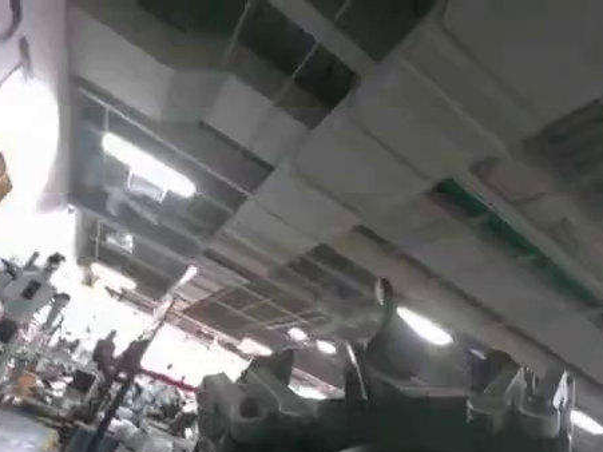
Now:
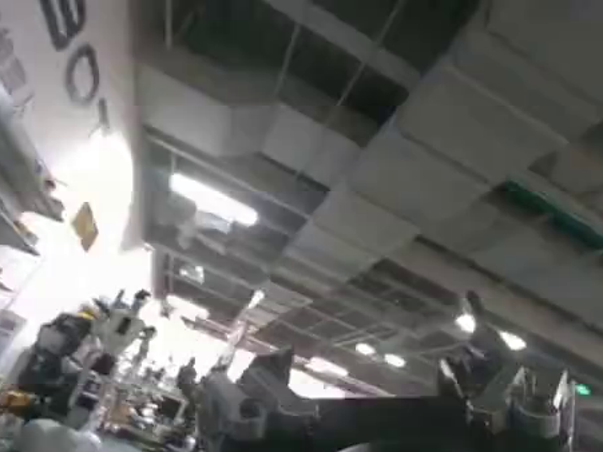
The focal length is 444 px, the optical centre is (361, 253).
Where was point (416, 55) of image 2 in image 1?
[371, 42]
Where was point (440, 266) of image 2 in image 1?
[377, 257]
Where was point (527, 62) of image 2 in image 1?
[476, 64]
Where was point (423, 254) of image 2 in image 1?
[362, 244]
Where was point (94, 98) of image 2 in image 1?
[13, 35]
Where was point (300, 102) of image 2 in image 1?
[249, 74]
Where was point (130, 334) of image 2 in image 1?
[38, 300]
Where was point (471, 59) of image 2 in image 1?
[423, 54]
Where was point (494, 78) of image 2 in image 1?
[443, 76]
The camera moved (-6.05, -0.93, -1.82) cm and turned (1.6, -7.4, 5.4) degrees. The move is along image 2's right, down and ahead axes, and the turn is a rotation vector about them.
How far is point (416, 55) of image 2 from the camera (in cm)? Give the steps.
In image 1: (371, 42)
Lens distortion: small
Without the rotation = (371, 42) rotated by (-1.6, 7.4, -5.4) degrees = (409, 53)
Disparity in x = 409 - 416 = -7 px, too small to triangulate
Depth by eye ~ 372.5 cm
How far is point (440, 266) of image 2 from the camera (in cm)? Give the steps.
In image 1: (377, 257)
Lens distortion: small
Without the rotation = (377, 257) rotated by (-1.6, 7.4, -5.4) degrees = (436, 265)
Disparity in x = 436 - 440 = -4 px, too small to triangulate
Depth by eye ~ 643.1 cm
